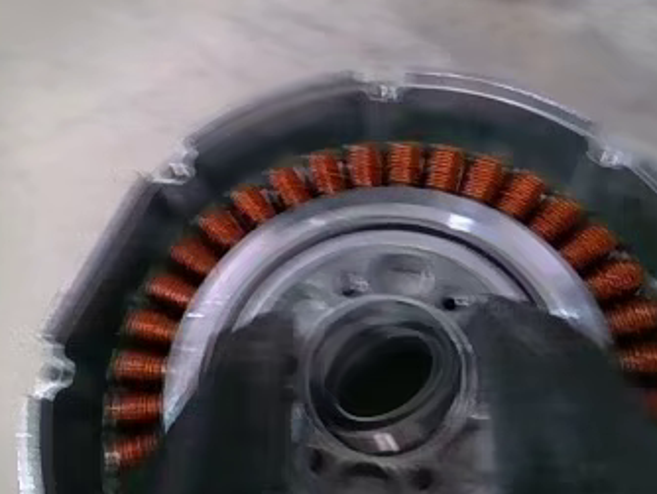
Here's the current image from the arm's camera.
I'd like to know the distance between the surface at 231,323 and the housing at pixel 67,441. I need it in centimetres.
That's roughly 2.7 cm.

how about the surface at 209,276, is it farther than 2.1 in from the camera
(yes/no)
yes

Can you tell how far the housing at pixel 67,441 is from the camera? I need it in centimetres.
Close to 10.3 cm.

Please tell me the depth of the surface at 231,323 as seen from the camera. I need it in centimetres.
Estimated at 10.7 cm.

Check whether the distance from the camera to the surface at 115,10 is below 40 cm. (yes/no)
yes

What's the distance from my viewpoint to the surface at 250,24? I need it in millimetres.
I'd estimate 172 mm.

